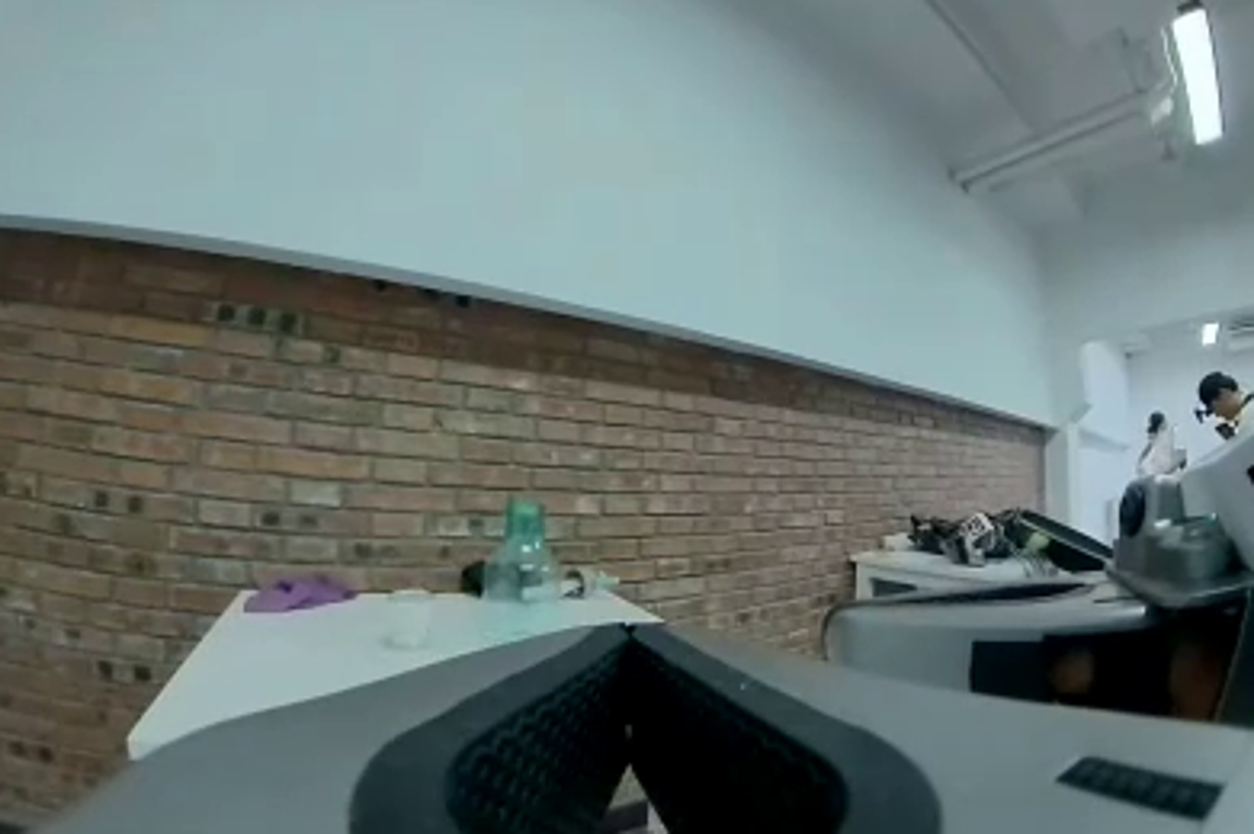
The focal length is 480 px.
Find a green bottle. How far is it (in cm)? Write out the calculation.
Position in the image: (521, 572)
Endpoints: (521, 502), (521, 601)
Size in the image = 601 − 502 = 99 px
Physical size ≈ 16.4 cm
Distance from the camera = focal length × physical size ÷ size in the image = 480 × 16.4 ÷ 99 = 79.5 cm
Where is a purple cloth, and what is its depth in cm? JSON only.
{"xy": [287, 595], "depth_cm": 78.5}
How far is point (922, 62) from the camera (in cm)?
207.4
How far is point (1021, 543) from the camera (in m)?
1.444
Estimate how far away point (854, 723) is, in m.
0.064
